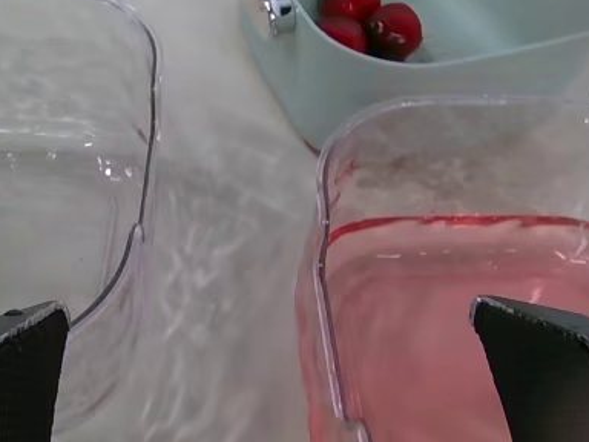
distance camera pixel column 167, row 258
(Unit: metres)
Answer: 0.235
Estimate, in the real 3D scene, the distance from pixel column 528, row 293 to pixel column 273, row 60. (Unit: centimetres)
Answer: 14.8
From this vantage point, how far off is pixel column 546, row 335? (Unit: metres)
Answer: 0.085
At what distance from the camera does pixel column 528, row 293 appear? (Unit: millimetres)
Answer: 239
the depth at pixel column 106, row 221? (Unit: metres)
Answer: 0.243
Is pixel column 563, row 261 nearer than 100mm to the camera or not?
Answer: no
